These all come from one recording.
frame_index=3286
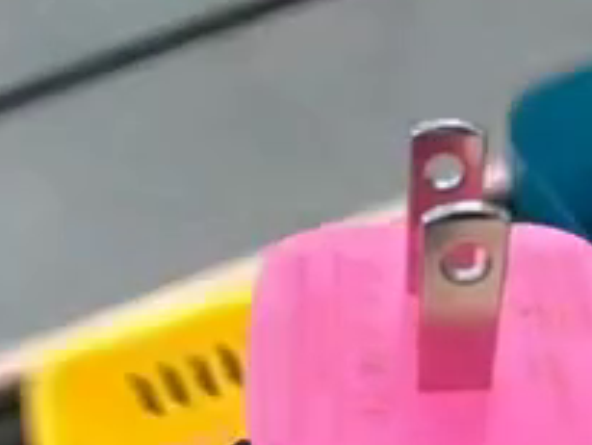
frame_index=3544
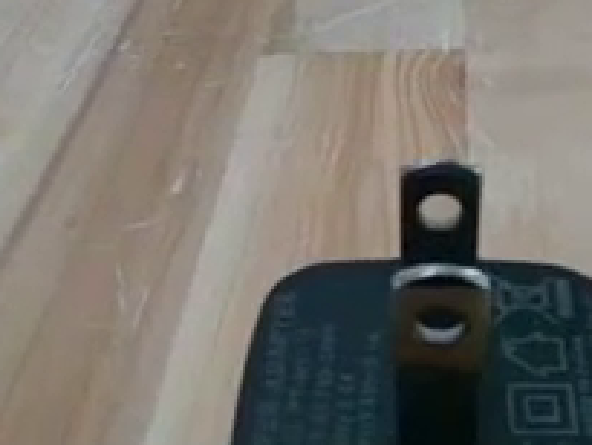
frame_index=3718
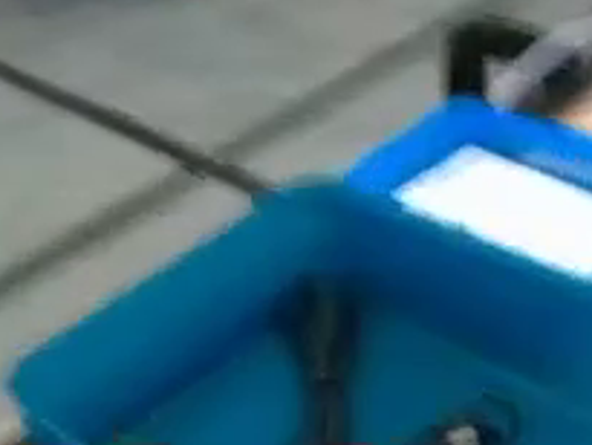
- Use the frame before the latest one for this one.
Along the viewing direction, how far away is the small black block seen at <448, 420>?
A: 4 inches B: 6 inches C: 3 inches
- C
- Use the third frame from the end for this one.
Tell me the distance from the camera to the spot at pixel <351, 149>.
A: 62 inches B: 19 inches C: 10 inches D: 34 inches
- A
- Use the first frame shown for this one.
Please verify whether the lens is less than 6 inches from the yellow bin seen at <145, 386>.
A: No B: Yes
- A
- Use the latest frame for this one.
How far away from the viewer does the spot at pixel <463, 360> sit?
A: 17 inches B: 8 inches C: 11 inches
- A
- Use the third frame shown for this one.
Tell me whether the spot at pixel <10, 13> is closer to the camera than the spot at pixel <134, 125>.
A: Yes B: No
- B
